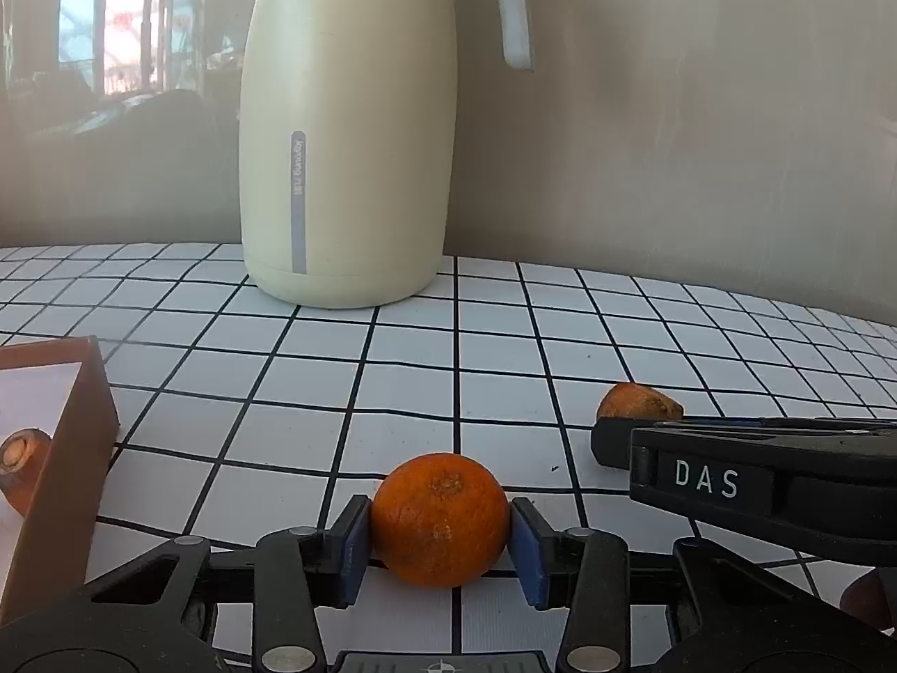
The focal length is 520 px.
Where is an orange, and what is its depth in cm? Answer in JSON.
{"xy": [440, 517], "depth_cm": 13.2}
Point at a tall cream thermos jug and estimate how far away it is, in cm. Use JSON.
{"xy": [351, 54], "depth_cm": 22.2}
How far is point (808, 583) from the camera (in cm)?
15.8
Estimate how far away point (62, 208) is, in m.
0.39
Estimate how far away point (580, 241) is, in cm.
41.1
